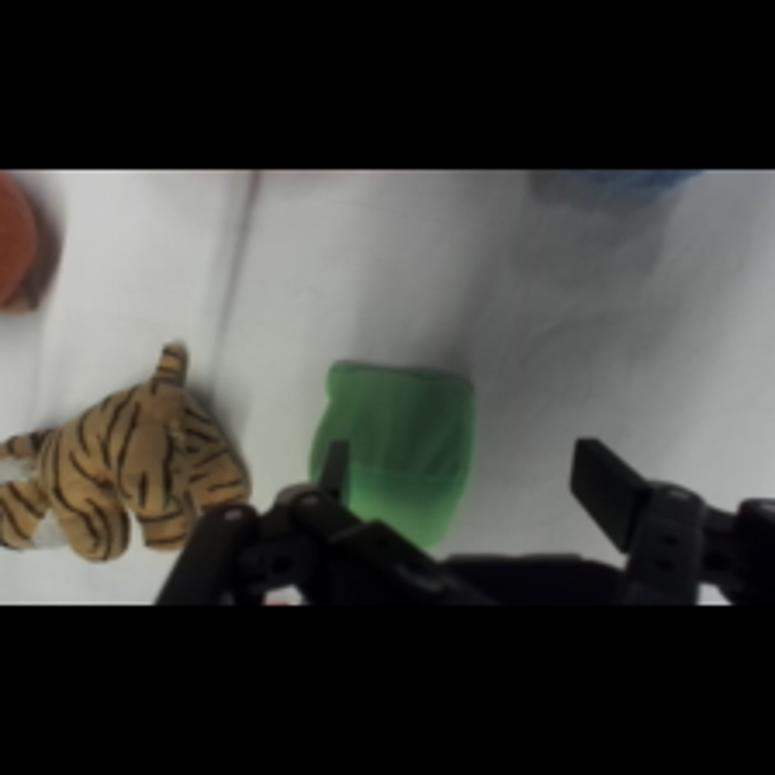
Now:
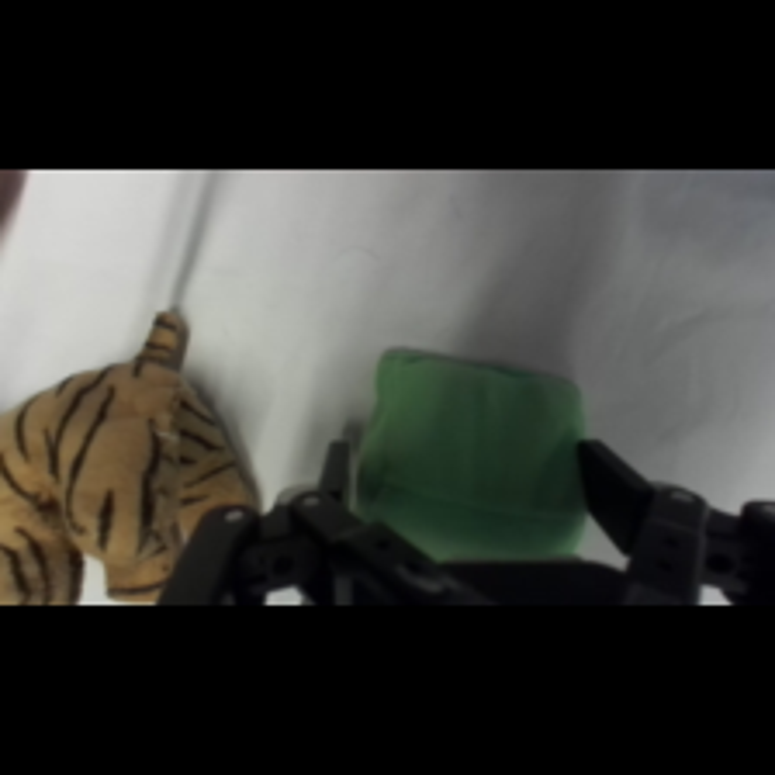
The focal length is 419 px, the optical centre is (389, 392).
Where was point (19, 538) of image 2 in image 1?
[87, 504]
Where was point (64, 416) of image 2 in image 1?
[109, 426]
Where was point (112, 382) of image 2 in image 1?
[137, 399]
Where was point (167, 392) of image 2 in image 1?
[175, 404]
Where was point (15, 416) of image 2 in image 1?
[76, 426]
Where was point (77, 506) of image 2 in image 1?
[125, 482]
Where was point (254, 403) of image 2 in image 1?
[239, 405]
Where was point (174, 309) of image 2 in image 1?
[176, 341]
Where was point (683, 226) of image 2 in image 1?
[541, 262]
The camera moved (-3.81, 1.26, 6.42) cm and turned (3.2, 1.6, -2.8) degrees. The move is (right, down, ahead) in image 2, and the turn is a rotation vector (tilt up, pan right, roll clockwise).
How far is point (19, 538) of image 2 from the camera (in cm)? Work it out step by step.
Match in image 1: (87, 504)
Lens distortion: small
With the camera's turn undone = (87, 504) rotated by (-3.2, -1.6, 2.8) degrees = (58, 516)
Disparity in x = 58 - 19 = 39 px
Pixels from centre = 58 - 389 = -331 px
Depth = (focal length × move right - pixels from centre × move ahead) / disparity = (419 × (-3.81) - (-331) × 6.42) / 39 = (-1596.39 - (-2125.02)) / 39 = 528.63 / 39 = 13.6 cm
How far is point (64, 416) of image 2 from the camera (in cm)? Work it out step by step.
Match in image 1: (109, 426)
Lens distortion: small
With the camera's turn undone = (109, 426) rotated by (-3.2, -1.6, 2.8) degrees = (88, 436)
Disparity in x = 88 - 64 = 24 px
Pixels from centre = 88 - 389 = -301 px
Depth = (focal length × move right - pixels from centre × move ahead) / disparity = (419 × (-3.81) - (-301) × 6.42) / 24 = (-1596.39 - (-1932.42)) / 24 = 336.03 / 24 = 14.0 cm
